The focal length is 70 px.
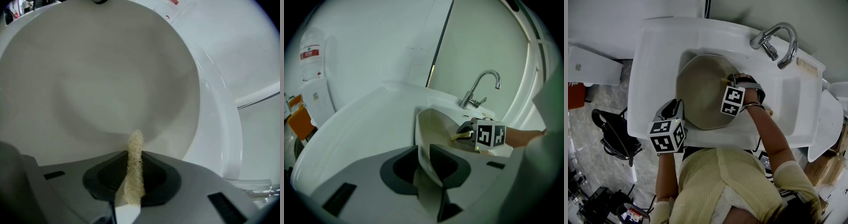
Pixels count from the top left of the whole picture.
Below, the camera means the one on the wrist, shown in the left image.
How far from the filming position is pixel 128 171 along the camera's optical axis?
9.0 cm

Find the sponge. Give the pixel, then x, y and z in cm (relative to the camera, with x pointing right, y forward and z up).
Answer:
(135, 166), at (-0.5, 8.9, -7.7)

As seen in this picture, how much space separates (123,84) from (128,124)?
0.236ft

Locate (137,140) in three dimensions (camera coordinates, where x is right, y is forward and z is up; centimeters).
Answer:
(-0.3, 10.6, -4.2)

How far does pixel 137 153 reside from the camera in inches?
3.79

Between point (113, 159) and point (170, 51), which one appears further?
point (170, 51)

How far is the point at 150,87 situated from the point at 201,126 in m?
0.112

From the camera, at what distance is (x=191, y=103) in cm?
11.4

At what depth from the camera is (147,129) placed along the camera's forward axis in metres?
0.135

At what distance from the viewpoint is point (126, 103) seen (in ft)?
0.421

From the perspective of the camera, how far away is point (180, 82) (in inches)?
4.76

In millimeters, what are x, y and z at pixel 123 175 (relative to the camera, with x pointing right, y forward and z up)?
(-22, 80, -87)

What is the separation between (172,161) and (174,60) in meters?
0.153

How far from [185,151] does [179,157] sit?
0.59 inches

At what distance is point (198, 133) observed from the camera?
103 mm

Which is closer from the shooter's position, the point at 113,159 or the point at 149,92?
the point at 113,159

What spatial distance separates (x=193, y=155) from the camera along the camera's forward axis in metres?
0.099
